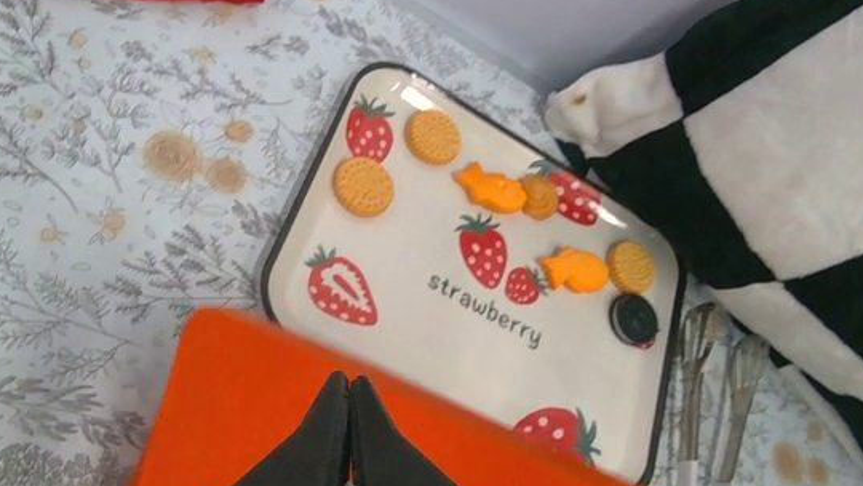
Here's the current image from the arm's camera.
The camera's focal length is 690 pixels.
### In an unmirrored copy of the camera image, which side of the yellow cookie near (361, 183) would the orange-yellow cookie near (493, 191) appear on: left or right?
right

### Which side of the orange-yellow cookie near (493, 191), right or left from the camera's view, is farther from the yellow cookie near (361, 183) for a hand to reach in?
right

